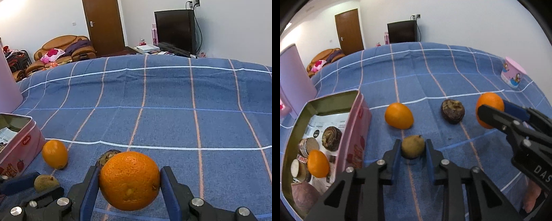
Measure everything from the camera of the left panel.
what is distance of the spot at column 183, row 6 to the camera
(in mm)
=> about 1464 millimeters
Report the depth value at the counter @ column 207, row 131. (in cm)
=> about 21.1 centimeters
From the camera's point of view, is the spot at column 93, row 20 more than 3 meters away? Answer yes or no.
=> yes
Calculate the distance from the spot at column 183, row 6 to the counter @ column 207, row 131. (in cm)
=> about 177.1 centimeters
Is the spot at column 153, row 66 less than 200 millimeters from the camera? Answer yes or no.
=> no
